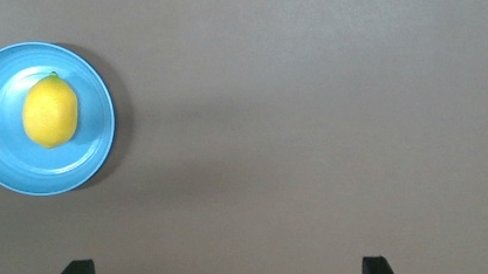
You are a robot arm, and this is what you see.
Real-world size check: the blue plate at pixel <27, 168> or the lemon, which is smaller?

lemon

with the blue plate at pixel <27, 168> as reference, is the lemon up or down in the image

up

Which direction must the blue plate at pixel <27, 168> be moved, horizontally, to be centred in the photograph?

right

